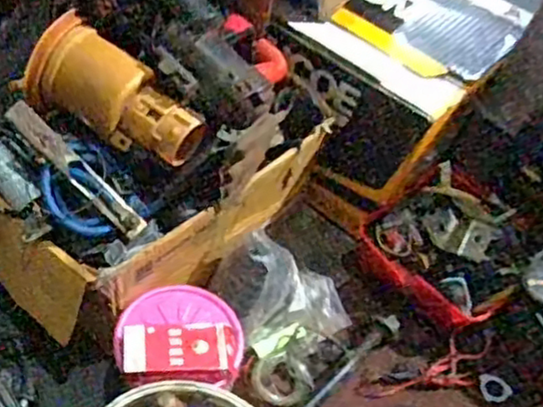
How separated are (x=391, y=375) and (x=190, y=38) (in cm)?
43.9

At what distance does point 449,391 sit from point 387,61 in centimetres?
37.0

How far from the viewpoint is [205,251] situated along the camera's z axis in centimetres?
76.1

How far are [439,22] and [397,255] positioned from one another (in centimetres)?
25.8

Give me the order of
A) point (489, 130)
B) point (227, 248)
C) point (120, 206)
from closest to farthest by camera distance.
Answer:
point (120, 206)
point (227, 248)
point (489, 130)

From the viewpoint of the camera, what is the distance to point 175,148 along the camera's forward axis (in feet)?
2.046

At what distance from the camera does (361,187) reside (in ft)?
2.728

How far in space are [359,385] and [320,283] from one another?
128 millimetres

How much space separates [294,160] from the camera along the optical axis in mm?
761

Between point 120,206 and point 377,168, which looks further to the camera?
point 377,168

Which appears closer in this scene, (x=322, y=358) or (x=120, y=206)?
(x=120, y=206)

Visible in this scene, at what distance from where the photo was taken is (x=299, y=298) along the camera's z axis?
0.803 m

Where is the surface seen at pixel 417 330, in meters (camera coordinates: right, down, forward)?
(0.157, 0.148, 0.821)

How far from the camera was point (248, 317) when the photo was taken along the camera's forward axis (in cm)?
76.4

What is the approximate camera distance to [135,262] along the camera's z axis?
2.107 feet

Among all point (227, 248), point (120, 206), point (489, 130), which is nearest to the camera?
point (120, 206)

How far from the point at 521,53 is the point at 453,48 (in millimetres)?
65

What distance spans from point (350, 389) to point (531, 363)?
198 millimetres

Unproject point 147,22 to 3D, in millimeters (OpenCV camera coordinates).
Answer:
(-117, -168, 627)

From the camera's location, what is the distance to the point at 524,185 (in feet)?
2.801

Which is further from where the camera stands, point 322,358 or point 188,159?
point 322,358

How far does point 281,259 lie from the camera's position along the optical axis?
2.480 feet

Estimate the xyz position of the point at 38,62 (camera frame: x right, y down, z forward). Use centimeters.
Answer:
(-22.6, -13.9, 63.0)
